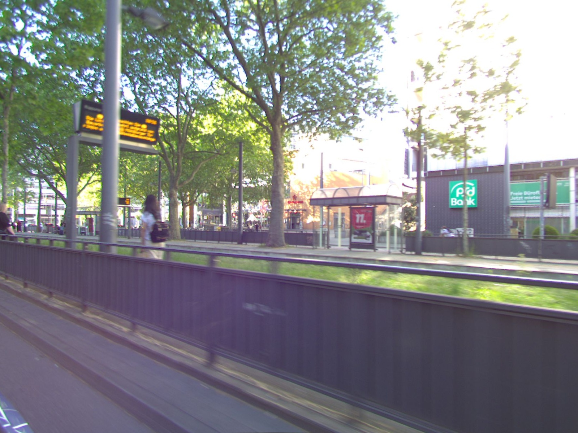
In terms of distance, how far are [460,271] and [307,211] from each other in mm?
57218

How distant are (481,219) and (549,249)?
23.0 metres

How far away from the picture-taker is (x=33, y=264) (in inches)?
251

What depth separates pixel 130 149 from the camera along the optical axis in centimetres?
4548

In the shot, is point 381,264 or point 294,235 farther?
point 294,235

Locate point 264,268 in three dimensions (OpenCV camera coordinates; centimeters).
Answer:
(-78, 161, 1151)

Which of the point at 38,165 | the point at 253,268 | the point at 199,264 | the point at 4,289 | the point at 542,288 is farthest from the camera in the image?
the point at 38,165

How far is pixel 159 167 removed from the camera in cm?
6214

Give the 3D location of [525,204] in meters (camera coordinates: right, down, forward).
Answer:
(21.39, -1.10, 33.45)

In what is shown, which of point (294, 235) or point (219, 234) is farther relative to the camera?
point (219, 234)

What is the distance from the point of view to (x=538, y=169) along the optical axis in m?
33.0

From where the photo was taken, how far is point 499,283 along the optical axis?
943cm

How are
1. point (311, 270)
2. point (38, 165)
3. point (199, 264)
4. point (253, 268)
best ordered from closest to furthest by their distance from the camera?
1. point (311, 270)
2. point (253, 268)
3. point (199, 264)
4. point (38, 165)

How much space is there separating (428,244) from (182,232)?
63.1 feet

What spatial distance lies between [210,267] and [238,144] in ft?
56.4

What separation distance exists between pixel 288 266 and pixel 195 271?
10.8 ft

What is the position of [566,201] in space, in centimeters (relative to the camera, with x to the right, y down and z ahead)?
(2365, -122, 3160)

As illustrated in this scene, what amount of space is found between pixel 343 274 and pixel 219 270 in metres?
4.15

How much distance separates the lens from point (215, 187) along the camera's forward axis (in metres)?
49.2

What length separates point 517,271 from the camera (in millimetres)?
10091

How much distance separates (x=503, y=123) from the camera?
13.9 metres

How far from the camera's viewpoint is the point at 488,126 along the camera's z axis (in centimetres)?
1330

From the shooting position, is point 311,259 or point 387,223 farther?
point 387,223
